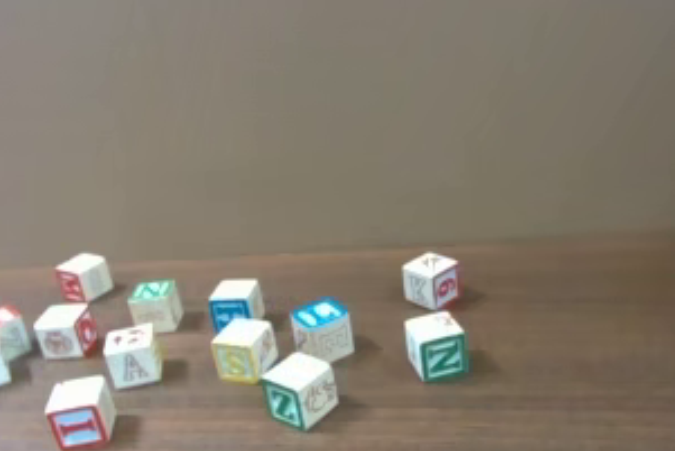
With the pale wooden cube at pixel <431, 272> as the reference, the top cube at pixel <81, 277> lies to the left in the picture.
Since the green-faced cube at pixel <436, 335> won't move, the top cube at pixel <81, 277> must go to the right in the image to meet it.
